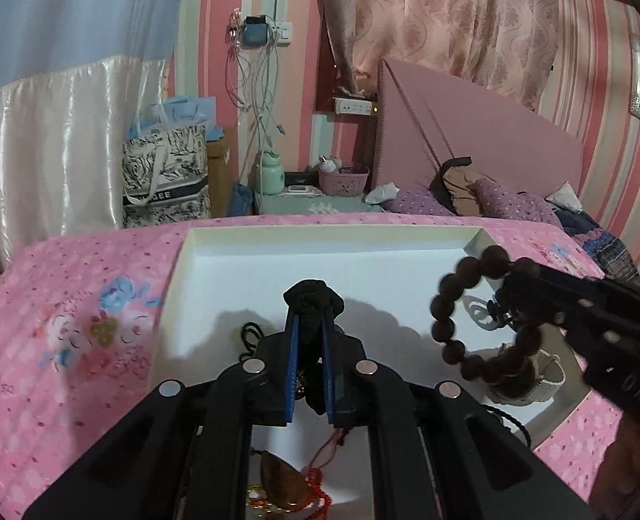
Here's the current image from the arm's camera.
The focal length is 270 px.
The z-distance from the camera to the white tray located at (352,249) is 27 centimetres.
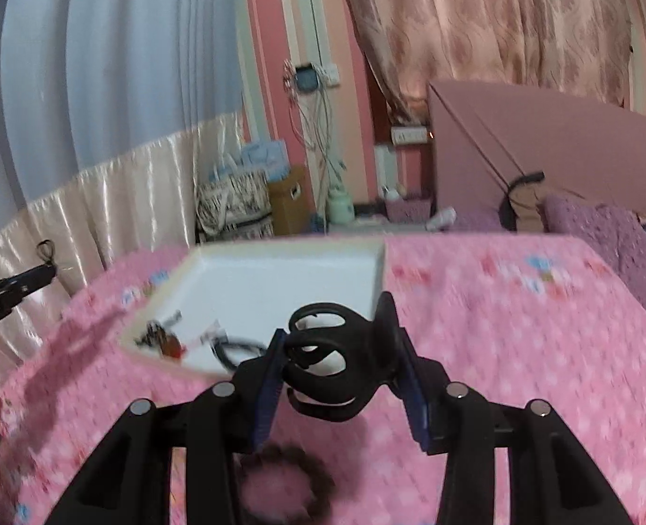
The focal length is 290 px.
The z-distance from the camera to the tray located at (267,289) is 41 centimetres.
